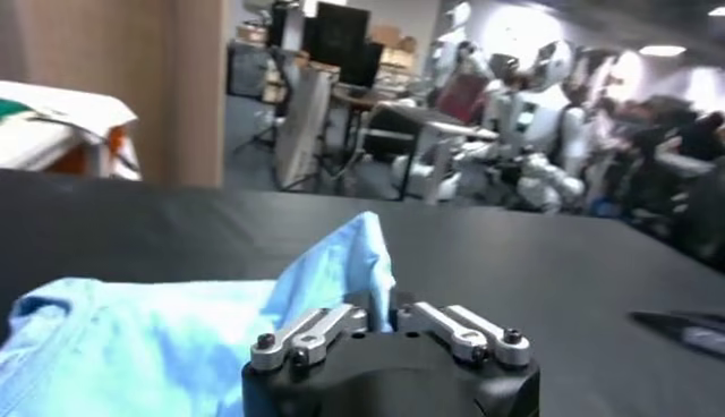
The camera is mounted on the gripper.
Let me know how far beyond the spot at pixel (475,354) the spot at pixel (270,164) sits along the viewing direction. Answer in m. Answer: 3.08 m
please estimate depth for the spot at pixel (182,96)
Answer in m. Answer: 1.61 m
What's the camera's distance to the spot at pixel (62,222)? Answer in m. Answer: 0.41 m
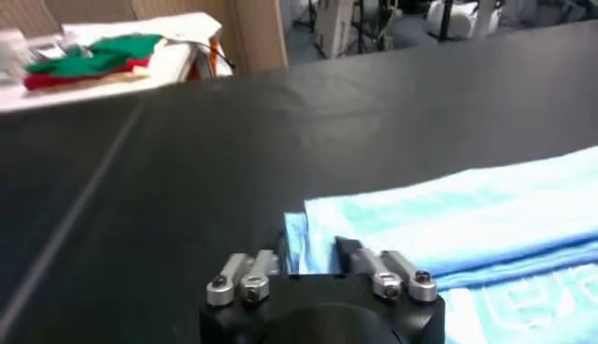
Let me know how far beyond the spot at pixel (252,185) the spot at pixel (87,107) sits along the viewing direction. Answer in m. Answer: 0.19 m
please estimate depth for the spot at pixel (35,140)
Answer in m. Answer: 0.45 m
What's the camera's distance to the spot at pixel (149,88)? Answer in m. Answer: 0.55 m
